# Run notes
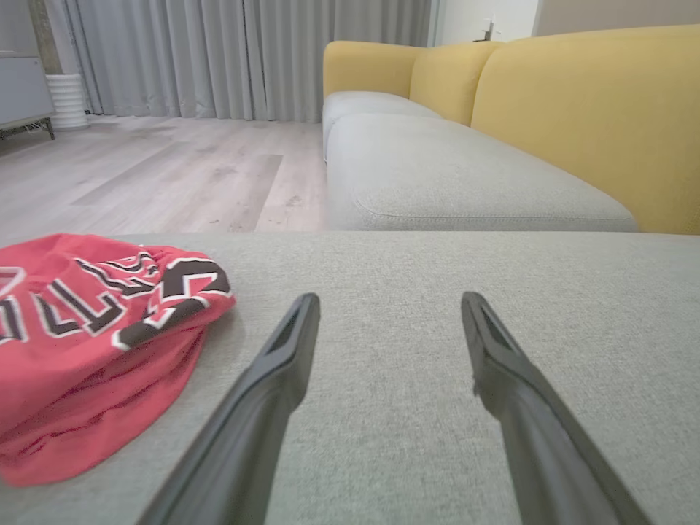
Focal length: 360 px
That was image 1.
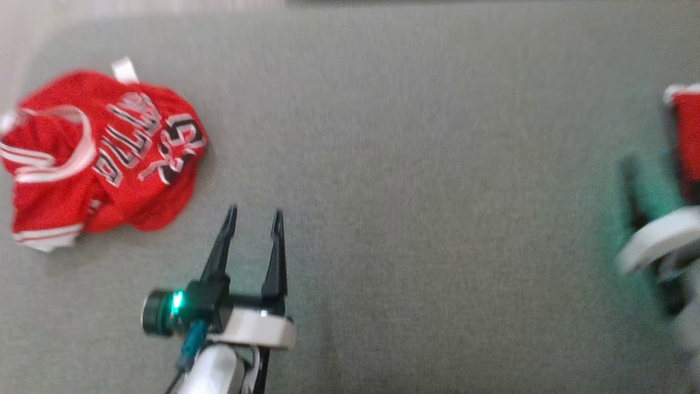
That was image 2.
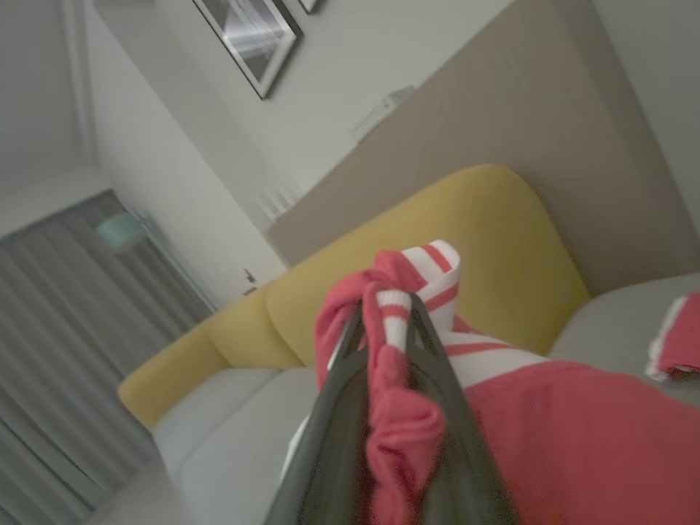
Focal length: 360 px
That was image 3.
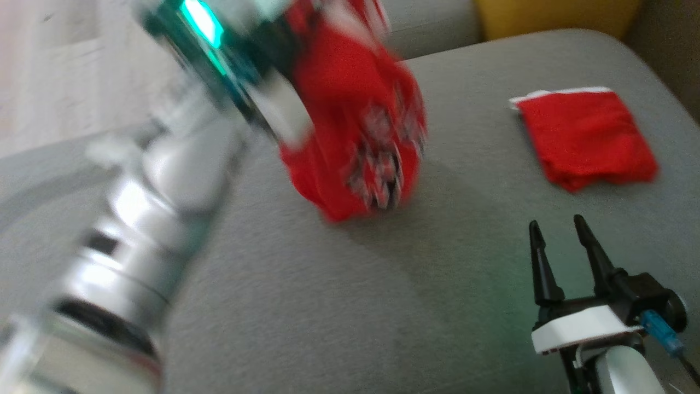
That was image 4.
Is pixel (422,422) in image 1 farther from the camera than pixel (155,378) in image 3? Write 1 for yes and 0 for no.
0
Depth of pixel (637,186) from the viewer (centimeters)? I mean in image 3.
65.3 cm
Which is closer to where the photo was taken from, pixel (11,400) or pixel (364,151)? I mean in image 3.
pixel (364,151)
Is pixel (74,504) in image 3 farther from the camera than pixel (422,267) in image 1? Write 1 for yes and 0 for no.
1
